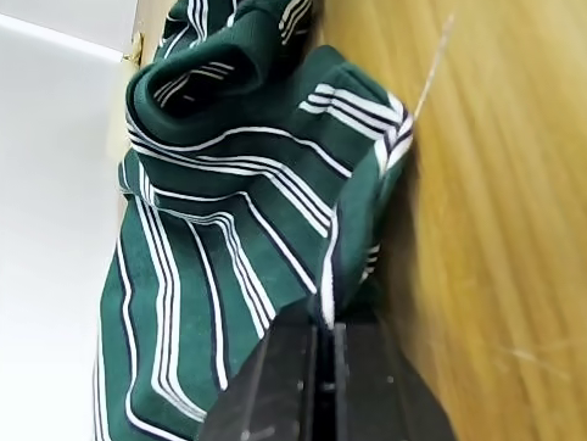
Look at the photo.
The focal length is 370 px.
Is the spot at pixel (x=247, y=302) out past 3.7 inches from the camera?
Yes
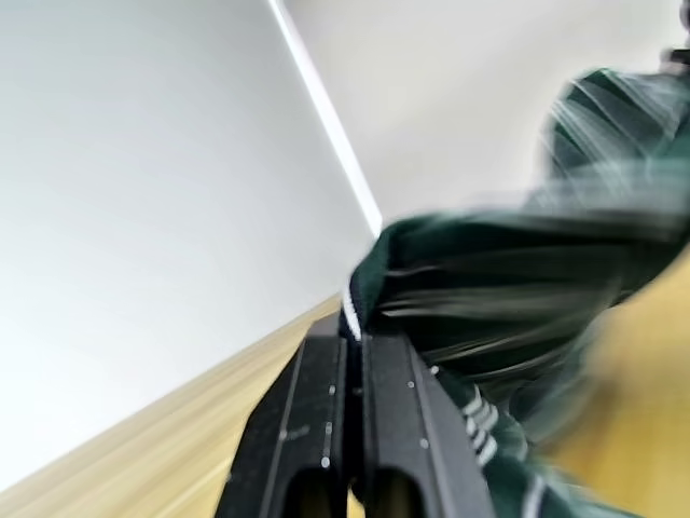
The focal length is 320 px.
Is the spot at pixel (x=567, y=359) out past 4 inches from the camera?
Yes
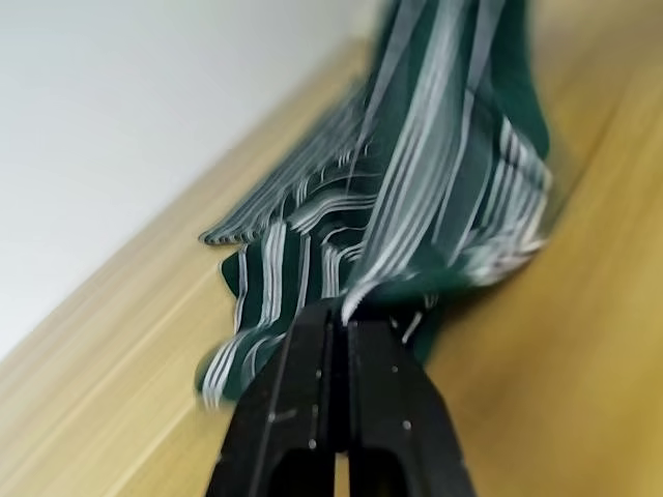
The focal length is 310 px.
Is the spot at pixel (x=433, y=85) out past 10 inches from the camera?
No
